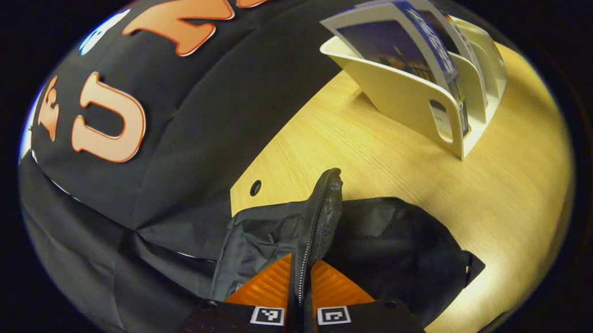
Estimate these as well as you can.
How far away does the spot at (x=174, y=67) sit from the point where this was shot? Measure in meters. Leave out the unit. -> 0.330
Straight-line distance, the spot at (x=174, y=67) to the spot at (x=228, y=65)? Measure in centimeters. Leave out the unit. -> 14.7
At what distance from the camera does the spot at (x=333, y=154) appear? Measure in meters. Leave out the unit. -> 0.395
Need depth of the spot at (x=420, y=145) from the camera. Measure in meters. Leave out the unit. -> 0.262
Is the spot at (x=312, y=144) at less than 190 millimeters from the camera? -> no
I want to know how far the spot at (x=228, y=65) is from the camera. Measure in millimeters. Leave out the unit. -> 399
